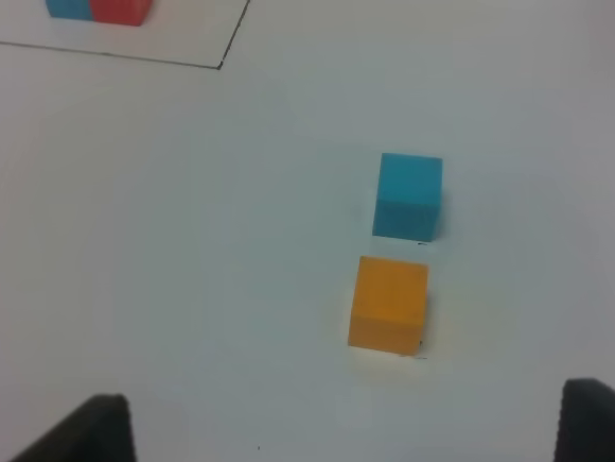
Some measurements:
<question>How far must the arm move sideways so the gripper is aligned with the orange cube located at (388,303) in cm? Answer in JSON. Positive means right.</question>
<answer>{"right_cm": 4.2}</answer>
<question>How far must the arm move sideways so the gripper is aligned with the blue cube located at (408,194) in cm? Answer in JSON. Positive means right.</question>
<answer>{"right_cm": 6.0}</answer>
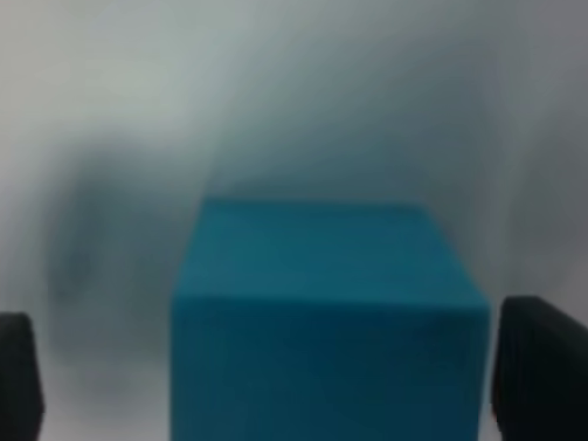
<question>How far must the arm move sideways so the gripper is aligned with the blue cube located at (329,323) in cm? Answer in JSON. Use signs: + is right.</question>
<answer>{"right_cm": 1.0}</answer>
